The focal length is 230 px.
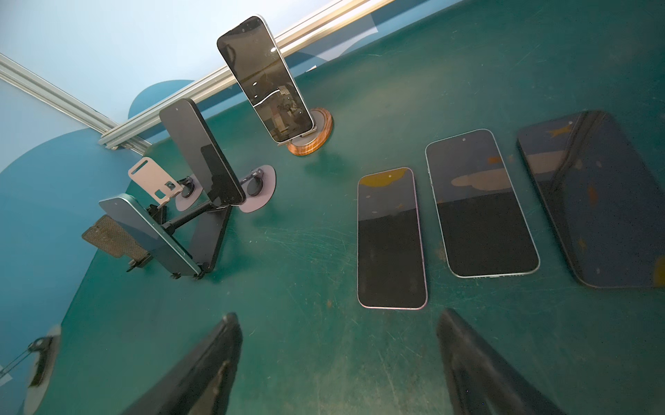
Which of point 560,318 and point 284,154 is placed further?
point 284,154

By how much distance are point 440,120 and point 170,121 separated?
357 millimetres

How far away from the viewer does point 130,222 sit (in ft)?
1.022

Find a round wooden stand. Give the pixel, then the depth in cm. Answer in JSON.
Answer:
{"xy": [317, 140], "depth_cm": 37.7}

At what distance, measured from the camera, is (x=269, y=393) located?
0.250 m

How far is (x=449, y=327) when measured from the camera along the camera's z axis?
0.285ft

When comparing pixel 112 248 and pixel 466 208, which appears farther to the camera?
pixel 112 248

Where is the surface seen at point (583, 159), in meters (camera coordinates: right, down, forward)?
(0.226, -0.025, 0.212)

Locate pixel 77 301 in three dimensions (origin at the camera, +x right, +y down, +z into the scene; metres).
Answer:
(-0.573, 0.232, 0.519)

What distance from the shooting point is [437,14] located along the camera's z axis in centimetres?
39.3

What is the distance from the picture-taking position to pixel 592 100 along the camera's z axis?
23.2 centimetres

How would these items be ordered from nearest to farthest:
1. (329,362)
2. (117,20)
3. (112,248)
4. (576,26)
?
(329,362), (576,26), (112,248), (117,20)

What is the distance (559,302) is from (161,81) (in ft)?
2.566

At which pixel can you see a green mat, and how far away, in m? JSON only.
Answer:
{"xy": [315, 259], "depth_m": 0.294}

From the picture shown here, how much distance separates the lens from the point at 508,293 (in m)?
0.198

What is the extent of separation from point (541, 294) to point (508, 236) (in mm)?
47

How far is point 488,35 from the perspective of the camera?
325mm

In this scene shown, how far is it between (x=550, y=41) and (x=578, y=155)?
0.512ft

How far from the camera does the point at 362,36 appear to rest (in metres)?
0.449
